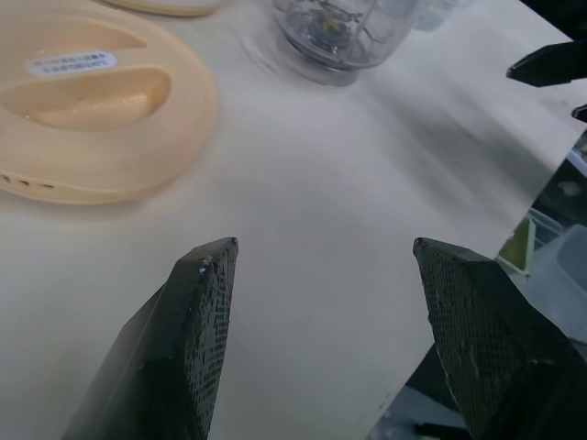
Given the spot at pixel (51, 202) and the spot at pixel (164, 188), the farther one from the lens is the spot at pixel (164, 188).
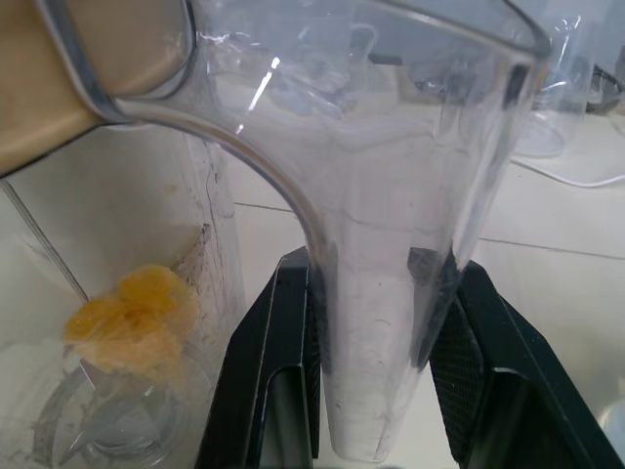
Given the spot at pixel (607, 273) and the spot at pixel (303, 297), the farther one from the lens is the spot at pixel (607, 273).
